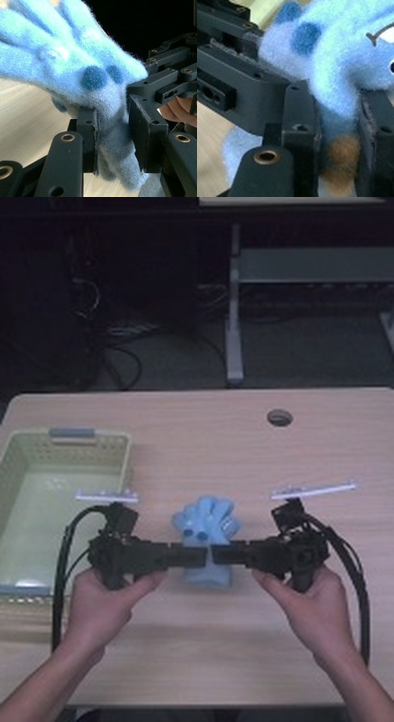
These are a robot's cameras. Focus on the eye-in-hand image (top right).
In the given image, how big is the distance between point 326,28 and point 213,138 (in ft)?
0.97

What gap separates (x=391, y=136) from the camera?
0.07 metres

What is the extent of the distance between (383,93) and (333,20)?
27 millimetres

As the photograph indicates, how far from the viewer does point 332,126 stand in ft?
0.29

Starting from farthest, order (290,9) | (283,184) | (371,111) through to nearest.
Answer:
1. (290,9)
2. (371,111)
3. (283,184)

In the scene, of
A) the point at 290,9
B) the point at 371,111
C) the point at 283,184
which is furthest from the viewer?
the point at 290,9

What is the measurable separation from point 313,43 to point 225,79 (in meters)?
0.04

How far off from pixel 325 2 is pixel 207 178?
11.02 inches

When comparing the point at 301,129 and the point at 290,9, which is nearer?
the point at 301,129

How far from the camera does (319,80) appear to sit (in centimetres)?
9.1

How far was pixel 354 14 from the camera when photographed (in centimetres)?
9.2

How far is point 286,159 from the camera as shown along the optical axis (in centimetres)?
6.8

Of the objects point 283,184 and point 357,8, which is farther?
point 357,8

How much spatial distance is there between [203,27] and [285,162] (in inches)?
4.84

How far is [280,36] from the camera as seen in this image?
11.2 cm

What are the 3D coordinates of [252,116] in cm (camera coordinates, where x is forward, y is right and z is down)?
(10.7, -1.4, 0.6)

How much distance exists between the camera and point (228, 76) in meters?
0.12

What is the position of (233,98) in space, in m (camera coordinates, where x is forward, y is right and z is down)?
(0.117, -0.022, 0.000)

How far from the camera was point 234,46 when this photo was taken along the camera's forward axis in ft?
0.55

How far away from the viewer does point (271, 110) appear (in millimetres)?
102

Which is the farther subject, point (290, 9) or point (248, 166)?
point (290, 9)

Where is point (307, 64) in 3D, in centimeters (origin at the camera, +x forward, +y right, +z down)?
(10.4, 0.4, -1.1)

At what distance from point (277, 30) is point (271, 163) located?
0.202 feet
